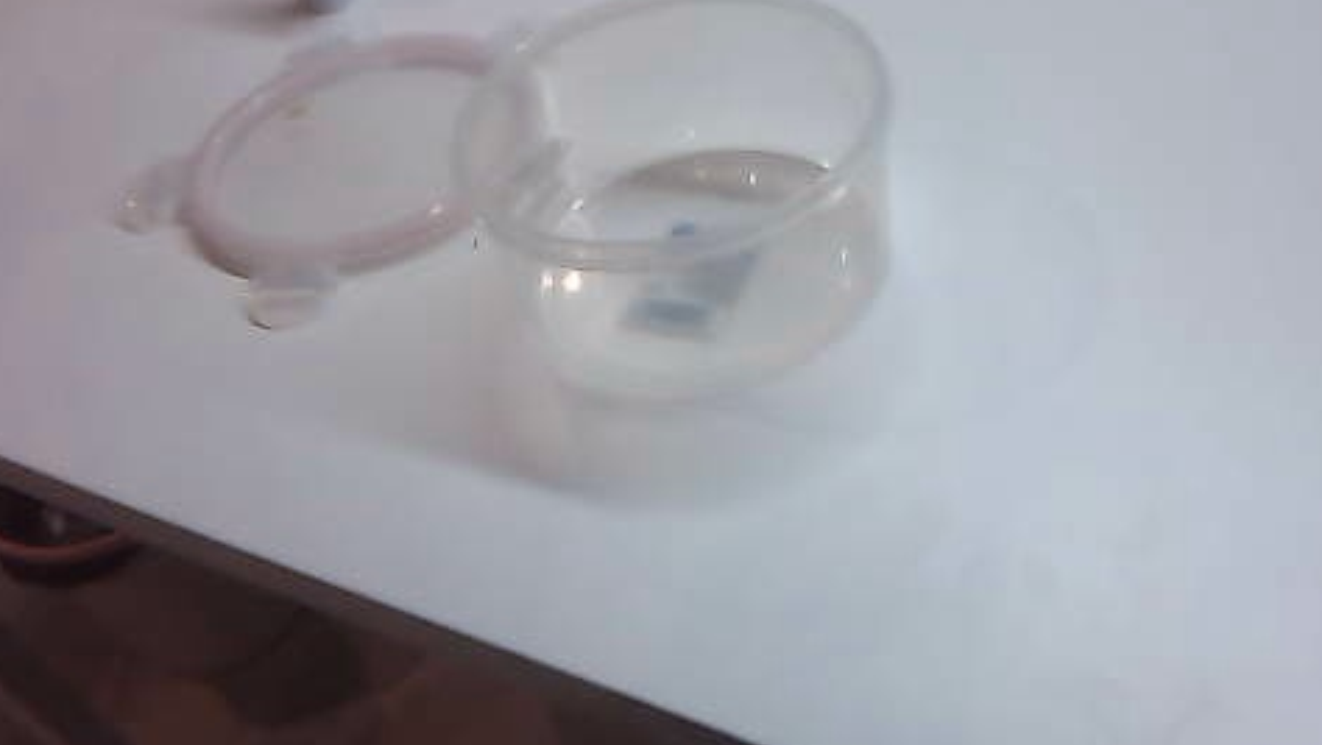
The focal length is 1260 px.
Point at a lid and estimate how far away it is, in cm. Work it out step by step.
Location: (322, 182)
Edge pixels: (220, 266), (502, 43)
Apparent size = sqrt((502 - 220)**2 + (266 - 43)**2) = 360 px
Actual size ~ 17.3 cm
Distance from the camera = focal length * actual size / apparent size = 1260 * 17.3 / 360 = 60.5 cm
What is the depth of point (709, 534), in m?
0.402
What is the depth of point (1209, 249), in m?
0.460
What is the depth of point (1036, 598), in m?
0.369
